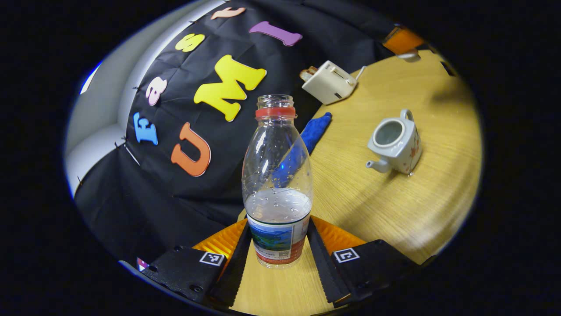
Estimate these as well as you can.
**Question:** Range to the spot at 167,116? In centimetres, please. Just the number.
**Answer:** 56.6

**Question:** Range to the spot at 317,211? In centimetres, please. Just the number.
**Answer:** 25.4

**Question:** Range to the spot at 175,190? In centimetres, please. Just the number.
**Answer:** 68.2

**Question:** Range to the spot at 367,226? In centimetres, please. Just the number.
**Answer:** 14.0

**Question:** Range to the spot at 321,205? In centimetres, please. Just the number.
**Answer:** 25.7

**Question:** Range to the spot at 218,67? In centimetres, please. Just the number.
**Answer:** 49.7

